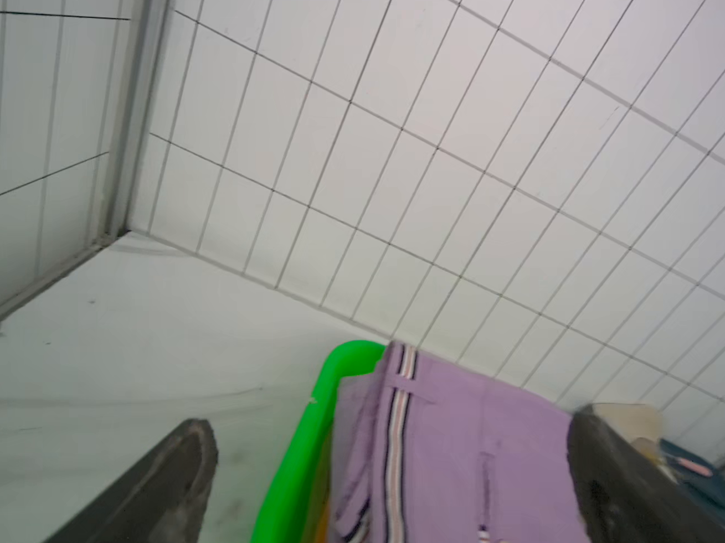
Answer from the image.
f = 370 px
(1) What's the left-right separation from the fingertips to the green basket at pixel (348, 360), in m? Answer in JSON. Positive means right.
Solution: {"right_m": -0.021}
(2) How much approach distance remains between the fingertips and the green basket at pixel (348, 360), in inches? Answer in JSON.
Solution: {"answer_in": 9.7}
